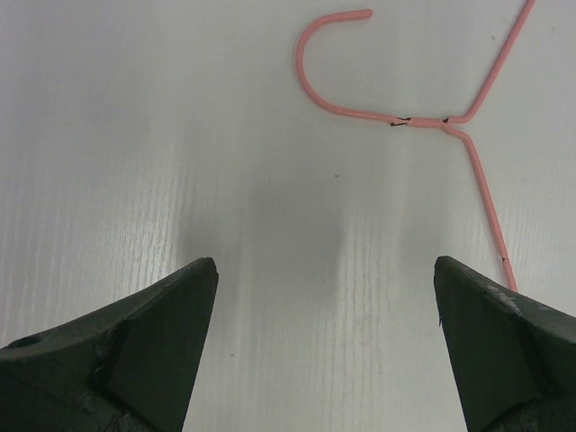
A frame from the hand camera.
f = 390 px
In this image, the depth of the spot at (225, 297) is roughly 20.0 centimetres.
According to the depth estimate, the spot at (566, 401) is 6.3 centimetres from the camera.
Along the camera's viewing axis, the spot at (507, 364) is 8.5 centimetres out.
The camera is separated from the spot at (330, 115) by 20.6 centimetres.
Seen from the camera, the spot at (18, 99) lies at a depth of 18.9 centimetres.
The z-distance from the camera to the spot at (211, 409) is 20.0 centimetres.
